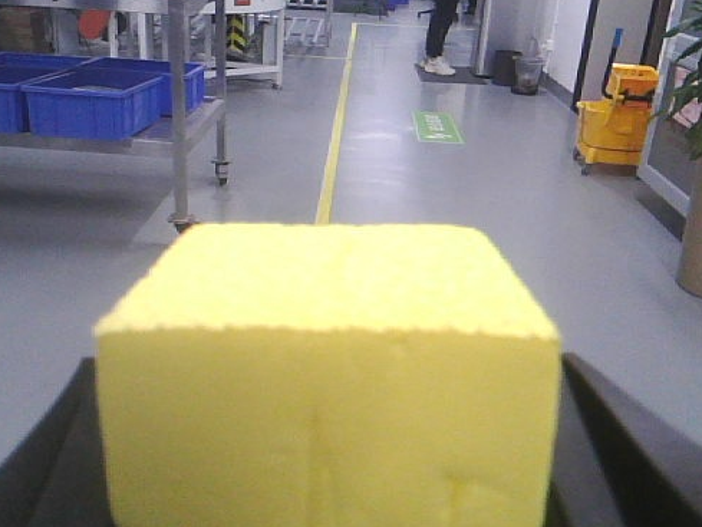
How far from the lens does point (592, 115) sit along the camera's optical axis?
3.584 metres

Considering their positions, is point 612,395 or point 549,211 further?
point 549,211

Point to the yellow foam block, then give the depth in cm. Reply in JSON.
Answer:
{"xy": [329, 379], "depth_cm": 7.6}

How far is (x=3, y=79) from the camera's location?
2.662m

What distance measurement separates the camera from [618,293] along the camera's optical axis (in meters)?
2.423

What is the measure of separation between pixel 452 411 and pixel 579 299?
2.396 m

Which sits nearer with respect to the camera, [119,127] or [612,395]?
[612,395]

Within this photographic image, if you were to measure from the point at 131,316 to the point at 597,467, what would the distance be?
6.1 cm

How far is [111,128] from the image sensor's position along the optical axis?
7.566ft

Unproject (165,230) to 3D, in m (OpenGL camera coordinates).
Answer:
(-0.686, 0.123, -2.617)

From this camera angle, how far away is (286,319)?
0.075m

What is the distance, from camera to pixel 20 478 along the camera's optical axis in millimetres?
85

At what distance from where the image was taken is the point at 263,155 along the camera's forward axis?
351.8 cm

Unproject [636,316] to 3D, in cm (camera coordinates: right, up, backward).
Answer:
(89.0, -16.3, -228.7)

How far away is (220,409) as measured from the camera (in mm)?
76

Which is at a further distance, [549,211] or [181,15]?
[549,211]

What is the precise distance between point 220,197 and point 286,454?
294.2cm

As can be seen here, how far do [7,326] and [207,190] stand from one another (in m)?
1.219
